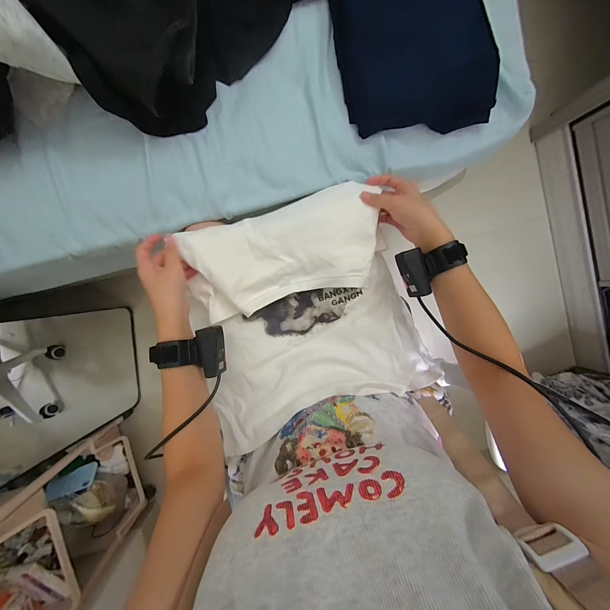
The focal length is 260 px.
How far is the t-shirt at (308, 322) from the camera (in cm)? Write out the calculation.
Opposite edges: (174, 233), (241, 456)
Physical span ≈ 38.2 cm
Span in pixels = sqrt((241 - 174)^2 + (456 - 233)^2) = 233 px
Depth = focal length * physical span / span in pixels = 260 * 38.2 / 233 = 42.6 cm
